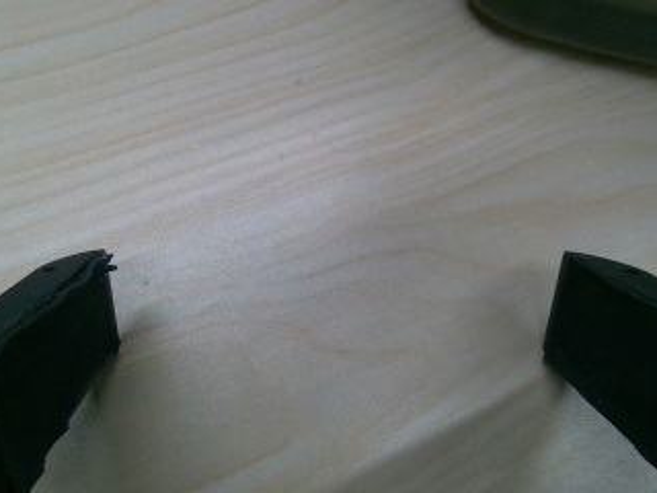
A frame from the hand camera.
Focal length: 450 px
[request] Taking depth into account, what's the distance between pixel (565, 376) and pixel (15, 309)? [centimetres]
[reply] Just about 10.0 cm.
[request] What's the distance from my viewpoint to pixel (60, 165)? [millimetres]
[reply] Roughly 112 mm from the viewpoint.
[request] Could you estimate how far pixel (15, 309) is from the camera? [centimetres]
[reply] Close to 6.2 cm.
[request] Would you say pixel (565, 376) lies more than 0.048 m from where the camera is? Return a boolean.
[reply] true
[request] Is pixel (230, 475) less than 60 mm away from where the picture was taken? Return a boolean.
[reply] false
